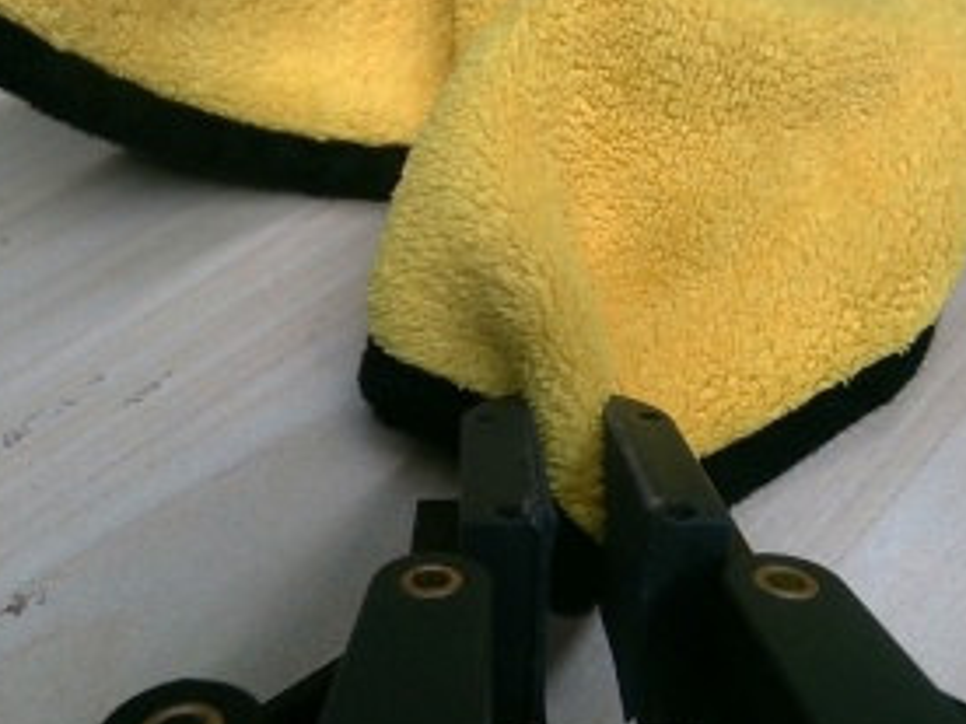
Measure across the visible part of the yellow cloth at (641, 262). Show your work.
Actual size ≈ 8.3 cm
Endpoints: (376, 262), (964, 262)
Size in the image = 964 - 376 = 588 px
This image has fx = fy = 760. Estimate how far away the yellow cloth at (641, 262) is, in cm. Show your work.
Depth = focal length · actual size / size in the image = 760 · 8.3 / 588 = 10.7 cm
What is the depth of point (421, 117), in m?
0.128
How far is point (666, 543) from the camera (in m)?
0.073
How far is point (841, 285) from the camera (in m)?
0.102
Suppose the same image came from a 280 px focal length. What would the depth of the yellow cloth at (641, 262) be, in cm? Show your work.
Depth = focal length · actual size / size in the image = 280 · 8.3 / 588 = 4.0 cm
